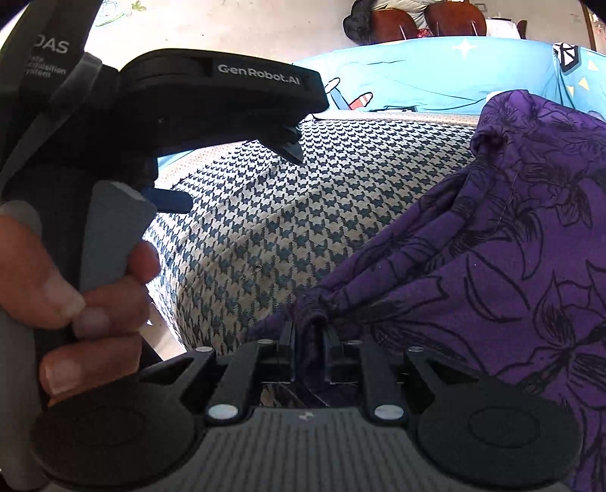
point (x=94, y=87) observed depth (inches): 2.4
Distance (point (x=94, y=87), point (x=442, y=151)) (inches): 15.1
point (x=517, y=133)–point (x=188, y=67) distance (inches): 13.0
larger camera distance point (x=188, y=67) or point (x=203, y=48): point (x=203, y=48)
point (x=517, y=133) z-depth (inches): 8.9
point (x=442, y=151) observed depth (inches): 13.0
